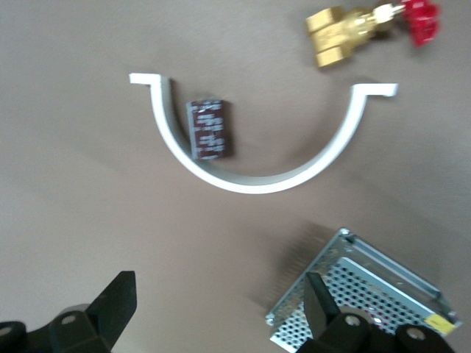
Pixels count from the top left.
estimated width of the smaller capacitor at <204, 113> - 2.8 centimetres
direct distance the white curved bracket at <228, 180>–the smaller capacitor at <204, 113> - 5.8 centimetres
the white curved bracket at <228, 180> distance from viewpoint - 23.9 centimetres
the smaller capacitor at <204, 113> len - 4.5 centimetres
